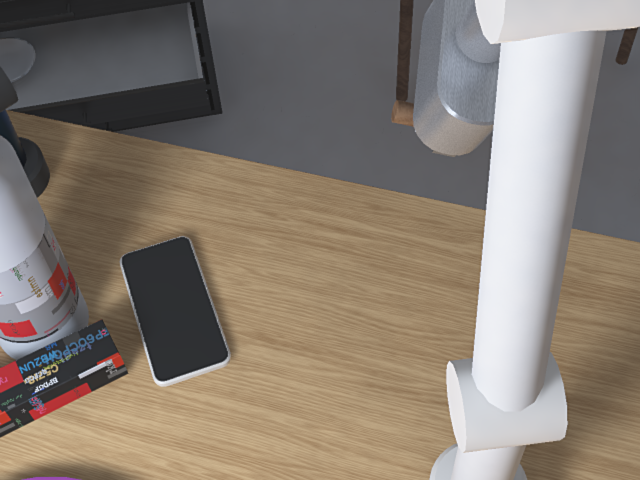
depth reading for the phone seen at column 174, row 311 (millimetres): 910
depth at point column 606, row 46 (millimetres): 2304
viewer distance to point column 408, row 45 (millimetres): 2079
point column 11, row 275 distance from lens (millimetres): 774
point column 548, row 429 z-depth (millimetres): 620
